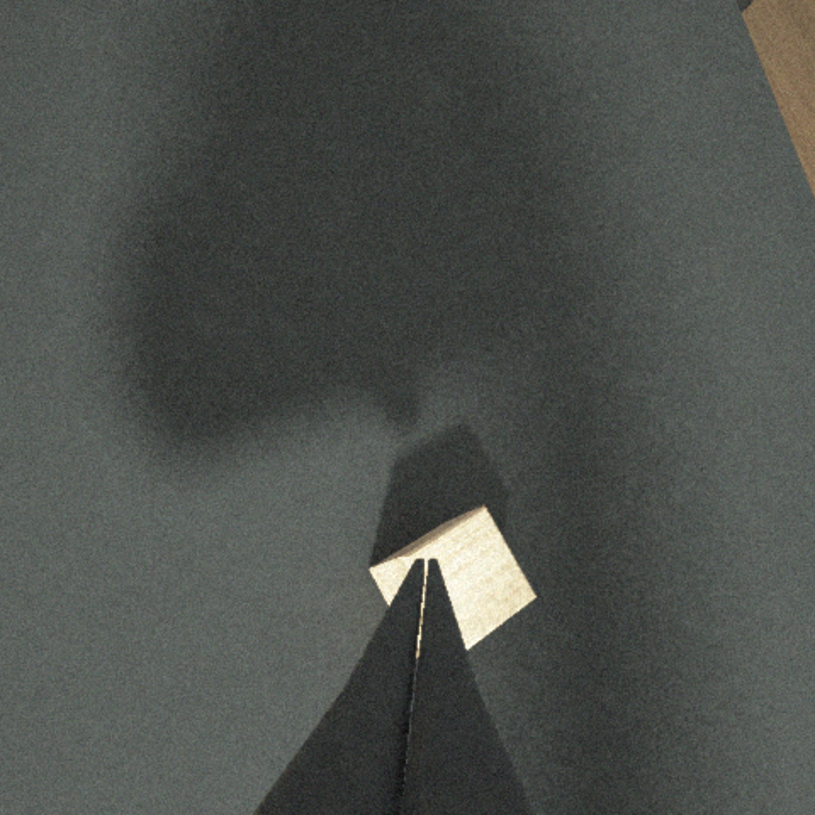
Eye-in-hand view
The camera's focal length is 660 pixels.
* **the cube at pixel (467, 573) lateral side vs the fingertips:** right
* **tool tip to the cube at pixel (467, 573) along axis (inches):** 0.7
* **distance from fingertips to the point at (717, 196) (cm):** 27.2
